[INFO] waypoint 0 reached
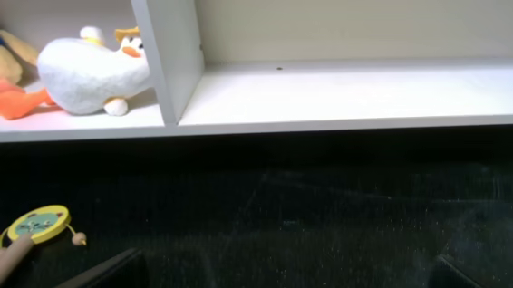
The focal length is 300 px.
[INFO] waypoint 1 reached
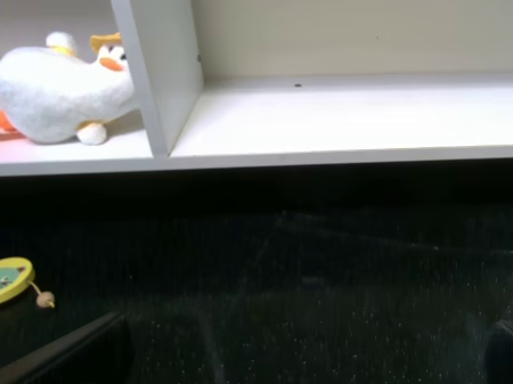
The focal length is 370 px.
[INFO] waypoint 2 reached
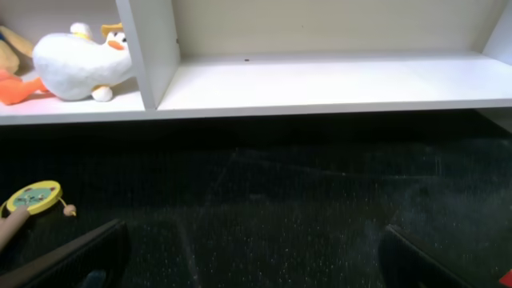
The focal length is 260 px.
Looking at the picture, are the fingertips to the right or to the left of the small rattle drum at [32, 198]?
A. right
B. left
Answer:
A
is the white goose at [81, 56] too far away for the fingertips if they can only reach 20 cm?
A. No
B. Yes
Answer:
B
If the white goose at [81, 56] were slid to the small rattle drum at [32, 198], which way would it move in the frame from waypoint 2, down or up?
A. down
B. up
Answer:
A
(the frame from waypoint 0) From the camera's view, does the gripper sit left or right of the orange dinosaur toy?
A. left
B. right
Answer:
B
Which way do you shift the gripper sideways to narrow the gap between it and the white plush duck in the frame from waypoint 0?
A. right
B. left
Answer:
B
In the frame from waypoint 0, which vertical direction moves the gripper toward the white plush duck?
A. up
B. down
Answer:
A
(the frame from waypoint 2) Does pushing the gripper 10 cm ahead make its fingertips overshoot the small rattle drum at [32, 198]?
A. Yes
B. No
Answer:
B
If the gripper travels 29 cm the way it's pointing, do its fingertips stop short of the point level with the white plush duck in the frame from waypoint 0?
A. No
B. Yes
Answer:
A
